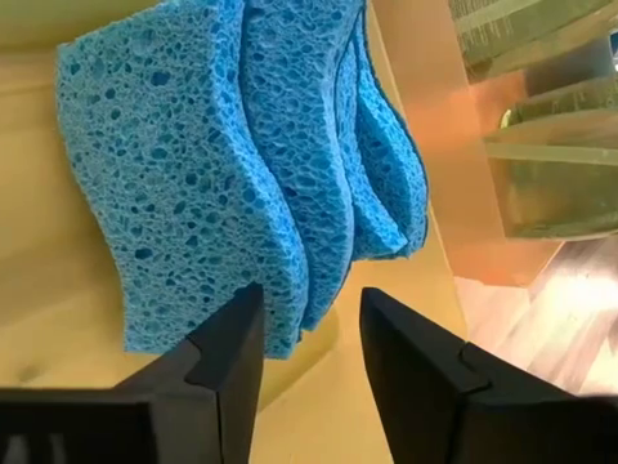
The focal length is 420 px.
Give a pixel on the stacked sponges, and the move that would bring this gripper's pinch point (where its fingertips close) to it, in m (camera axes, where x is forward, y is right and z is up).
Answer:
(241, 168), offset (0.002, -0.021, 0.037)

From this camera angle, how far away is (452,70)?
7.90 inches

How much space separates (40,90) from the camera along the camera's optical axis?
0.134m

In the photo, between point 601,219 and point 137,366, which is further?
point 601,219

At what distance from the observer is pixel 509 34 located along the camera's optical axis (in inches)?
8.14

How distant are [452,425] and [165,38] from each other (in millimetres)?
111

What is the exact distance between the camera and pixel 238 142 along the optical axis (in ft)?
0.369

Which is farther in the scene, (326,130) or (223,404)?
(326,130)

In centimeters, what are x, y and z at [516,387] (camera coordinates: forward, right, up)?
(6.1, 3.0, -2.2)

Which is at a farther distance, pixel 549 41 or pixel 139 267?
pixel 549 41

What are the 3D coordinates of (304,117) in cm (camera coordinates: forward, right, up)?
(11.7, -0.1, 3.2)

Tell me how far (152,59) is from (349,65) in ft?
0.201

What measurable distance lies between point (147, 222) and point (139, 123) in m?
0.029

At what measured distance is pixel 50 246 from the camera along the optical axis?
0.134 m

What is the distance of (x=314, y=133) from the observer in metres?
0.118

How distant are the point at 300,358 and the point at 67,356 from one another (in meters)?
0.106

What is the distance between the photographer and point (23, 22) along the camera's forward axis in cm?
12.0

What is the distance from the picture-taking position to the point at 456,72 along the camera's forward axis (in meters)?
0.200
